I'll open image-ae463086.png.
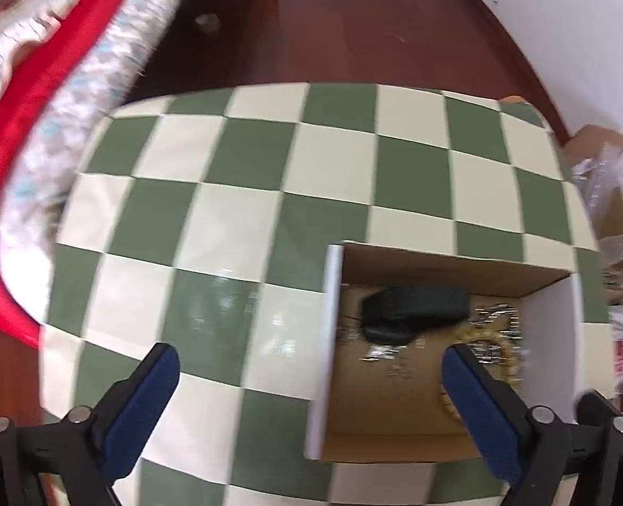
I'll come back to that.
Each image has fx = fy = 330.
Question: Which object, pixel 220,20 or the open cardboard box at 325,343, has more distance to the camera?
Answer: Pixel 220,20

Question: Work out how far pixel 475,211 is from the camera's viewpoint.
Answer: 261 millimeters

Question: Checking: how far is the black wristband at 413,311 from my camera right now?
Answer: 182 millimeters

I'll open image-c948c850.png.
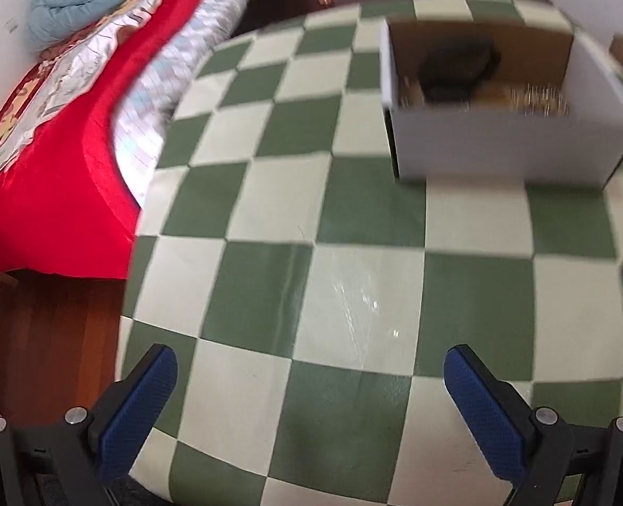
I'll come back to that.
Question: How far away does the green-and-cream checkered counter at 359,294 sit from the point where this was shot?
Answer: 197 millimeters

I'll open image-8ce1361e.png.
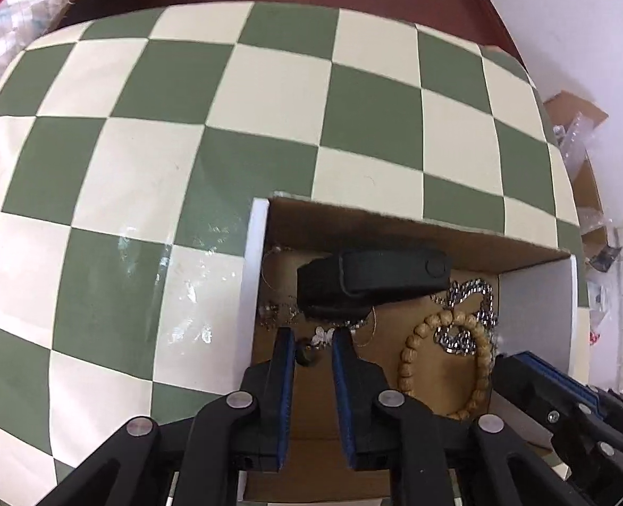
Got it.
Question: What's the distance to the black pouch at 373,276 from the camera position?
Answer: 136 millimeters

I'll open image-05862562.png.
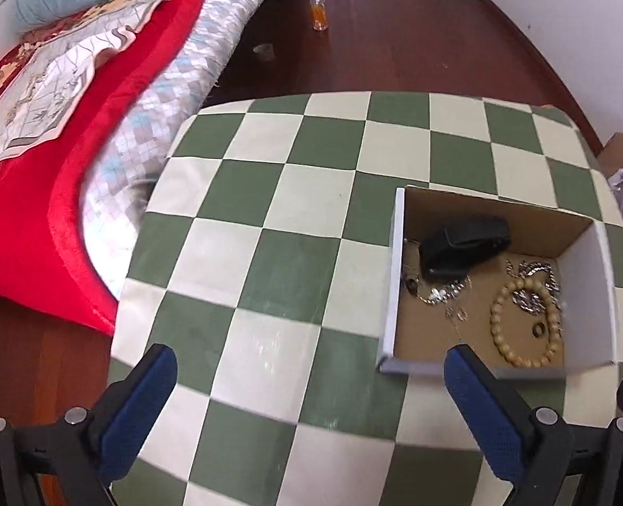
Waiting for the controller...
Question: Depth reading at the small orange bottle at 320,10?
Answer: 1168 millimeters

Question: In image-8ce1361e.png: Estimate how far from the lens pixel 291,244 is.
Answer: 172 millimeters

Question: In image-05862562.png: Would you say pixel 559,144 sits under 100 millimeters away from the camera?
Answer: No

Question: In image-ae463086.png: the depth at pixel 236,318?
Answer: 228 millimeters

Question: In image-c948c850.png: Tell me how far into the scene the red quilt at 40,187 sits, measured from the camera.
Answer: 379 millimeters

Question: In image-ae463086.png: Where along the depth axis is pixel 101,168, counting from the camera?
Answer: 272 millimeters

